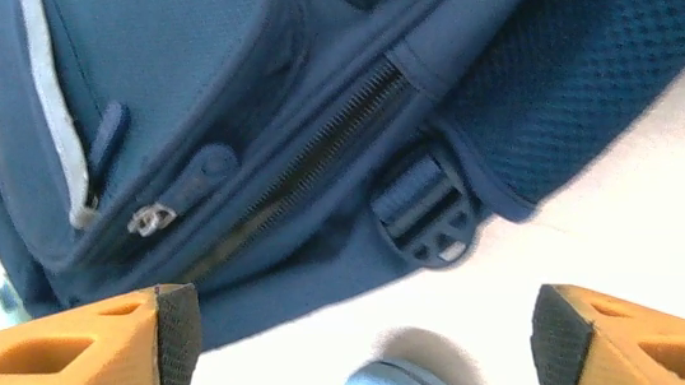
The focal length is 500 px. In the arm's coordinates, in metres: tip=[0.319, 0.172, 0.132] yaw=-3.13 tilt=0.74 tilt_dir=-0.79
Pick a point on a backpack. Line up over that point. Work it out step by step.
Backpack: pixel (475, 5)
Going straight down, the gripper lands at: (533, 231)
Offset right in the picture ≈ 0.002 m
Offset up in the picture ≈ 0.073 m
Picture right, in the arm's axes = (cos(yaw), sin(yaw)) = (cos(-3.13), sin(-3.13)) = (-1.000, -0.012)
Picture up, in the arm's axes = (-sin(yaw), cos(yaw)) = (0.012, -1.000)
Move = offset right × picture right + offset up × picture up = 0.002 × (-1.000, -0.012) + 0.073 × (0.012, -1.000) = (-0.001, -0.073) m
Target = tip + move = (0.319, 0.172) + (-0.001, -0.073) = (0.318, 0.099) m
Length of the move = √((-0.001)² + (-0.073)²) = 0.073 m
Lined up to begin with (within 0.02 m)? 0.073 ≥ 0.02, so no
